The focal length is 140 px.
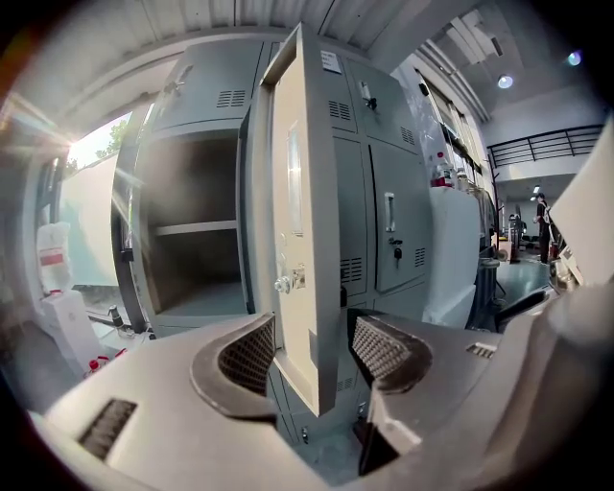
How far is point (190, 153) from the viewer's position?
25.1 cm

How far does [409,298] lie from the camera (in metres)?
0.441

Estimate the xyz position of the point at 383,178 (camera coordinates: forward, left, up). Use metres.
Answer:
(0.365, -0.209, 0.182)

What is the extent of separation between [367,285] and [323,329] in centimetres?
32.7

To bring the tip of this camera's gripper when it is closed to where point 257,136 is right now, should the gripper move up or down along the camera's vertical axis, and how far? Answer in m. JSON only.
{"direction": "up", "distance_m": 0.192}

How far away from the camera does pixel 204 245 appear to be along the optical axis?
0.315 m

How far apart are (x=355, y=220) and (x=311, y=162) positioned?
0.292 metres

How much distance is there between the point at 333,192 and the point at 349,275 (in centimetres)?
31.5

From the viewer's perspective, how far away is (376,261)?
0.384 meters

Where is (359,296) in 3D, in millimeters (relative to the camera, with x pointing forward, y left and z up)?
(376, -138, -150)

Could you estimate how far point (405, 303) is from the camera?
43.6cm

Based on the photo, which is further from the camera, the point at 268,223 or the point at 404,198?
the point at 404,198

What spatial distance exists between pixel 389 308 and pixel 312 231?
48.0 centimetres

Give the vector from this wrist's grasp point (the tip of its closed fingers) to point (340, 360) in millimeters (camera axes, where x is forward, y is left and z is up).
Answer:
(267, -88, -316)

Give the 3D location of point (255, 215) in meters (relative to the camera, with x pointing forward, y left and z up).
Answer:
(0.166, 0.064, 0.033)

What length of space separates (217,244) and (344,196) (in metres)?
0.339

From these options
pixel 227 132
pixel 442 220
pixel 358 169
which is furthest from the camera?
pixel 442 220

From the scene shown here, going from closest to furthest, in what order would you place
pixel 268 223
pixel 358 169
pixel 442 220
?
pixel 268 223
pixel 358 169
pixel 442 220

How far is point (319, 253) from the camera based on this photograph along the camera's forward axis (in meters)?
0.079

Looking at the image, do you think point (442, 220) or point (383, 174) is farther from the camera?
point (442, 220)

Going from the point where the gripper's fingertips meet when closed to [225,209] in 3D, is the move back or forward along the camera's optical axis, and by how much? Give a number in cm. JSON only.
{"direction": "forward", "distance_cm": 19.4}

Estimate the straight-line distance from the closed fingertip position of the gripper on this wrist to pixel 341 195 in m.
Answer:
0.295

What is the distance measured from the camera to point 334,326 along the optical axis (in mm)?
100

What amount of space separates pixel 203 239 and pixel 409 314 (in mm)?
709

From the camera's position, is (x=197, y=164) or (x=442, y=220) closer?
(x=197, y=164)

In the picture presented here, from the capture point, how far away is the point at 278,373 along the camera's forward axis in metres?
0.324

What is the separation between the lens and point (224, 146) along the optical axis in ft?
0.884
